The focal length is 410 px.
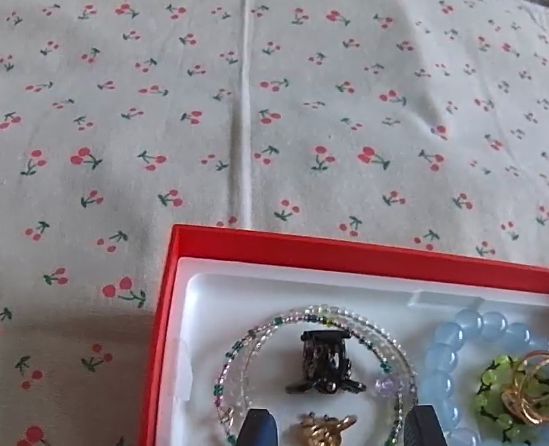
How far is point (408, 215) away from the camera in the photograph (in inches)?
10.17

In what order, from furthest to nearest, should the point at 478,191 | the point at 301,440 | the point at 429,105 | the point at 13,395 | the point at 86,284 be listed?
the point at 429,105 > the point at 478,191 > the point at 86,284 > the point at 13,395 > the point at 301,440

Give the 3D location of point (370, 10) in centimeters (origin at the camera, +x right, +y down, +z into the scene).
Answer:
(7.2, -17.4, 36.9)

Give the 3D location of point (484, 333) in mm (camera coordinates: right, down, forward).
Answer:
(80, 42, 174)

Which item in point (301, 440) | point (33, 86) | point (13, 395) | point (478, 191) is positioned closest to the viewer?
point (301, 440)

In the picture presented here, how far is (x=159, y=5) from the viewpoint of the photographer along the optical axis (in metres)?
0.344

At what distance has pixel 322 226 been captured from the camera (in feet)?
0.814

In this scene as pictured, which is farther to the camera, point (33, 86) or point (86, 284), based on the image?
point (33, 86)

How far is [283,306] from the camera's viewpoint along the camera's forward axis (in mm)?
173

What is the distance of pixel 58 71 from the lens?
30.8 cm

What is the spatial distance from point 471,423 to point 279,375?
0.070 metres

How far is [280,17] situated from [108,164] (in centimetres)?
18.5

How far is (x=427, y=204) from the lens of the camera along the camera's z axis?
0.263 m

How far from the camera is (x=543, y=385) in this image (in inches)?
6.37

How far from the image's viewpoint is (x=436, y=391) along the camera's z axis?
0.508 feet

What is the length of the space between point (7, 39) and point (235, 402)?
1.056 feet

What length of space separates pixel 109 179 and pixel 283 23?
0.188m

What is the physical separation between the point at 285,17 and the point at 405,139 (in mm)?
145

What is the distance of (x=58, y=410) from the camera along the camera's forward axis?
16.6cm

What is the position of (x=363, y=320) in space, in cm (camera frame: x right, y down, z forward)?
(3.2, 3.5, 17.4)

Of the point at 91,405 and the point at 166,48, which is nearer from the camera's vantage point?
the point at 91,405

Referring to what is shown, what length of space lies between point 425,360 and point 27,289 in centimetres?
17.0
